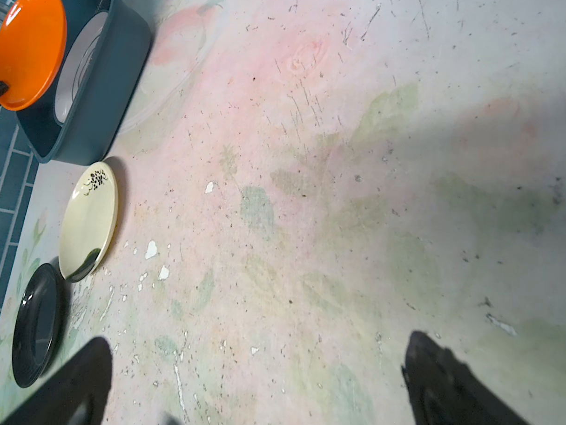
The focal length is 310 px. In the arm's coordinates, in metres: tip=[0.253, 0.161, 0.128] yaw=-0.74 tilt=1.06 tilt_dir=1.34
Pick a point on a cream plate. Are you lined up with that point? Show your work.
Cream plate: pixel (91, 212)
Going straight down, the gripper lands at: (386, 333)
Error right in the picture ~ -0.390 m
Error up in the picture ~ 0.136 m
Picture right, in the arm's axes = (cos(yaw), sin(yaw)) = (cos(-0.74), sin(-0.74)) = (0.738, -0.674)
Picture up, in the arm's axes = (-sin(yaw), cos(yaw)) = (0.674, 0.738)
Move = error right * picture right + error up * picture up = -0.390 * (0.738, -0.674) + 0.136 * (0.674, 0.738) = (-0.196, 0.363) m
Goal = tip + move = (0.253, 0.161) + (-0.196, 0.363) = (0.057, 0.524) m
Distance to move = sqrt((-0.196)**2 + 0.363**2) = 0.413 m
Lined up (within 0.02 m)? 0.413 >= 0.02, so no
